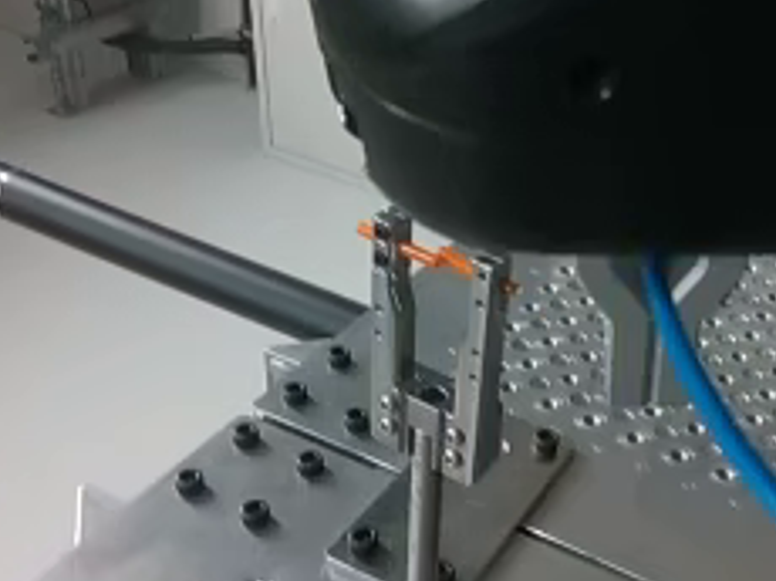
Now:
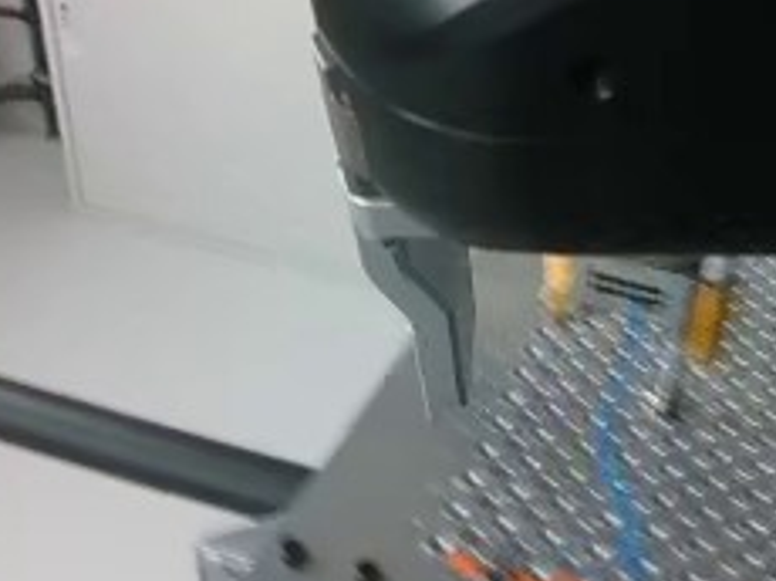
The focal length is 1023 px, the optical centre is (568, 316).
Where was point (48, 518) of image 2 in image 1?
[207, 417]
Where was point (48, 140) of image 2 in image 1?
[248, 90]
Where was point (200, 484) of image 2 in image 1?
[283, 314]
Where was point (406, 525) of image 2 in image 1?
[440, 350]
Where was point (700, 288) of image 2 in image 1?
hidden
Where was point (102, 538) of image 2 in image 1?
hidden
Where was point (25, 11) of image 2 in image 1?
out of view
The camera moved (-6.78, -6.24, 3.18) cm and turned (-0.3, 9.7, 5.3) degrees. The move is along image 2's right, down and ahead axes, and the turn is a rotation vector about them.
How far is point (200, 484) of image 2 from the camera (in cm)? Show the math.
Same point in image 1: (283, 314)
Lens distortion: small
Without the rotation = (283, 314) rotated by (0.3, -9.7, -5.3) degrees = (86, 345)
Parallax in y = 345 - 484 = -139 px
Pixels from centre = 345 - 316 = 29 px
Depth = (focal length * move down - pixels from centre * move ahead) / parallax = (1023 * (-6.24) - 29 * 3.18) / (-139) = (-6383.52 - 92.22) / (-139) = -6475.74 / (-139) = 46.6 cm
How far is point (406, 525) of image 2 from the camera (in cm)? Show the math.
Same point in image 1: (440, 350)
Lens distortion: small
Without the rotation = (440, 350) rotated by (0.3, -9.7, -5.3) degrees = (262, 366)
Parallax in y = 366 - 525 = -159 px
Pixels from centre = 366 - 316 = 50 px
Depth = (focal length * move down - pixels from centre * move ahead) / parallax = (1023 * (-6.24) - 50 * 3.18) / (-159) = (-6383.52 - 159) / (-159) = -6542.52 / (-159) = 41.1 cm
